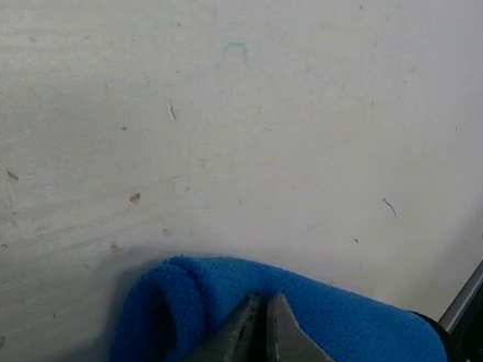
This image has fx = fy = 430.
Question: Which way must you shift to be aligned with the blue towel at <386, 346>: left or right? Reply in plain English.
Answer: To center on the blue towel at <386, 346>, the arm must translate right.

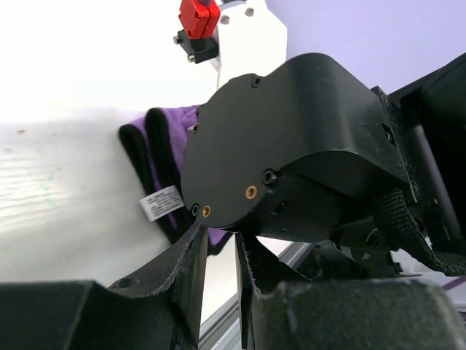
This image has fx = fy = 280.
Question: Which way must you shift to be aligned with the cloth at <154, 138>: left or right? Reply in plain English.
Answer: To center on the cloth at <154, 138>, the arm must translate left.

